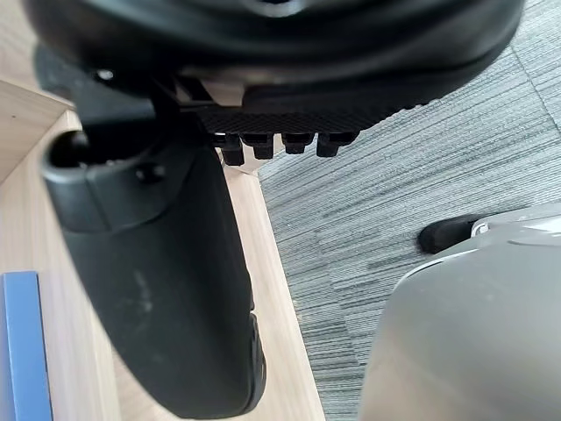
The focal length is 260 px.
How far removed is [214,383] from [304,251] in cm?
57.0

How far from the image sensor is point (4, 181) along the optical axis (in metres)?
0.410

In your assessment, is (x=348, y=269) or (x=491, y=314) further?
(x=348, y=269)

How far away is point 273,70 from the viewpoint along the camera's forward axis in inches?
1.88

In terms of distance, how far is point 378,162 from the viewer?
579 millimetres

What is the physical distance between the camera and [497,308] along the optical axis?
11.9 cm

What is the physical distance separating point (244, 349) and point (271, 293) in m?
0.558

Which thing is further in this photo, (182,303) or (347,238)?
(347,238)

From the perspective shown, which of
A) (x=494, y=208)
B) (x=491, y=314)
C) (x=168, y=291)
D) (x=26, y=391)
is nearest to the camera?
(x=168, y=291)

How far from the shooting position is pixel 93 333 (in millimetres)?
290

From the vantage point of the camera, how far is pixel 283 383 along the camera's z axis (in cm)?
58.2

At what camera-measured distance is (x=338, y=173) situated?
0.620 m

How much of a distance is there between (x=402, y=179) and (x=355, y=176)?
10.0cm

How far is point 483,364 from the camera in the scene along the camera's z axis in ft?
0.348

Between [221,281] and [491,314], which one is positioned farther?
[491,314]

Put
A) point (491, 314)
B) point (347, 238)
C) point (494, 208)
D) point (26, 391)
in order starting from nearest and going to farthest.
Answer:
point (491, 314), point (26, 391), point (494, 208), point (347, 238)

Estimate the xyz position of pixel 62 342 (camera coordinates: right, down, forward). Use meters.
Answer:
(-0.272, 0.158, 0.316)

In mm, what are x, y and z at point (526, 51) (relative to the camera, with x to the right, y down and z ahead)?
(435, -293, 467)

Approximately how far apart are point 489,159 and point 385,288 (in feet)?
1.028

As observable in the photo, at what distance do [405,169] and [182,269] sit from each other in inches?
22.45

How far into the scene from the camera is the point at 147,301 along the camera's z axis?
0.061 meters

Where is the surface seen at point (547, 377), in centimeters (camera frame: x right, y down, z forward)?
(9.6, 6.0, 9.3)

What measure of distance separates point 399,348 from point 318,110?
119 mm
